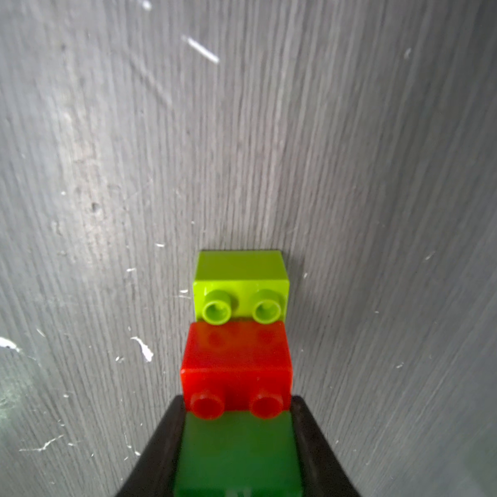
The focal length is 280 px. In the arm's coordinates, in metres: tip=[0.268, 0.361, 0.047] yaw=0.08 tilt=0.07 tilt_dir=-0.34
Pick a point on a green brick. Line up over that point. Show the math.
Green brick: pixel (237, 456)
Where the gripper would land: (243, 331)
Error right in the image ≈ -0.004 m
Error up in the image ≈ 0.013 m (as if seen from straight overhead; perspective puts the point's pixel below the landing spot)
Image right, in the arm's axes = (cos(yaw), sin(yaw)) = (cos(0.08), sin(0.08)) = (0.997, 0.080)
Image up, in the arm's axes = (-sin(yaw), cos(yaw)) = (-0.080, 0.997)
Move = error right · image right + error up · image up = -0.004 · (0.997, 0.080) + 0.013 · (-0.080, 0.997) = (-0.005, 0.013) m
New position = tip + move = (0.268, 0.361) + (-0.005, 0.013) = (0.263, 0.374) m
Length of the move = √((-0.005)² + 0.013²) = 0.014 m
Already lined up (within 0.02 m)? 0.014 < 0.02, so yes
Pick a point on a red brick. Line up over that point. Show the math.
Red brick: pixel (235, 365)
Where the gripper would land: (243, 331)
Error right in the image ≈ -0.004 m
Error up in the image ≈ 0.027 m (as if seen from straight overhead; perspective puts the point's pixel below the landing spot)
Image right, in the arm's axes = (cos(yaw), sin(yaw)) = (cos(0.08), sin(0.08)) = (0.997, 0.080)
Image up, in the arm's axes = (-sin(yaw), cos(yaw)) = (-0.080, 0.997)
Move = error right · image right + error up · image up = -0.004 · (0.997, 0.080) + 0.027 · (-0.080, 0.997) = (-0.006, 0.027) m
New position = tip + move = (0.268, 0.361) + (-0.006, 0.027) = (0.262, 0.388) m
Length of the move = √((-0.006)² + 0.027²) = 0.028 m
Already lined up (within 0.02 m)? 0.028 ≥ 0.02, so no
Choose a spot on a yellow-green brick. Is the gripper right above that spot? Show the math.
Yellow-green brick: pixel (240, 275)
Where the gripper would land: (243, 331)
Error right in the image ≈ -0.002 m
Error up in the image ≈ 0.040 m
Image right, in the arm's axes = (cos(yaw), sin(yaw)) = (cos(0.08), sin(0.08)) = (0.997, 0.080)
Image up, in the arm's axes = (-sin(yaw), cos(yaw)) = (-0.080, 0.997)
Move = error right · image right + error up · image up = -0.002 · (0.997, 0.080) + 0.040 · (-0.080, 0.997) = (-0.005, 0.040) m
New position = tip + move = (0.268, 0.361) + (-0.005, 0.040) = (0.263, 0.401) m
Length of the move = √((-0.005)² + 0.040²) = 0.040 m
Lined up (within 0.02 m)? 0.040 ≥ 0.02, so no
